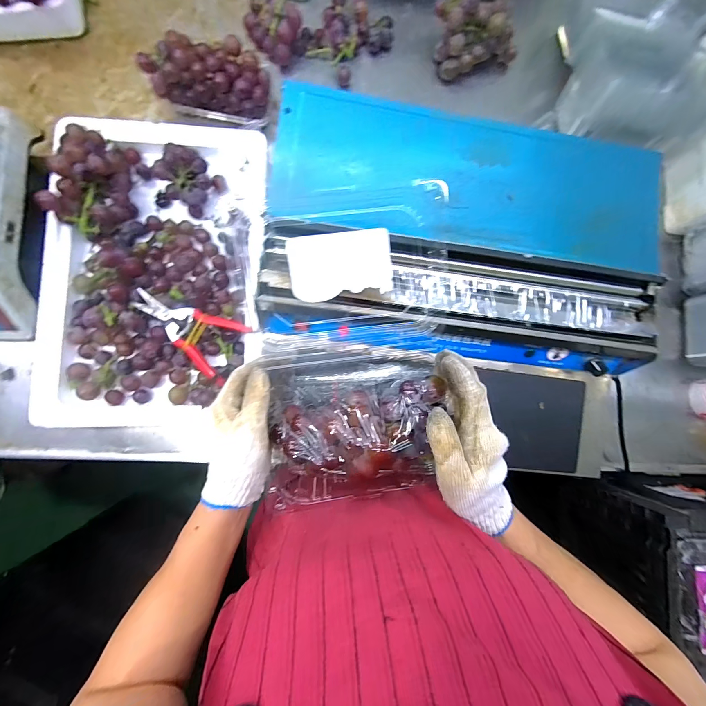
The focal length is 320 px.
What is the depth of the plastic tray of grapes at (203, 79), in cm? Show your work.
Opposite edges: (135, 61), (271, 87)
True size ≈ 22.0 cm
Size in pixels = sqrt((271 - 135)^2 + (87 - 61)^2) = 138 px
Distance = focal length * true size / size in pixels = 320 * 22.0 / 138 = 51.0 cm
